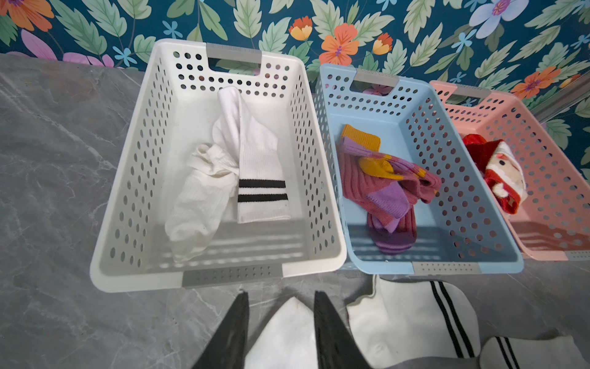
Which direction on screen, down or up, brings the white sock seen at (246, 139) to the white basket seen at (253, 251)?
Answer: down
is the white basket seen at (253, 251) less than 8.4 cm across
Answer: no
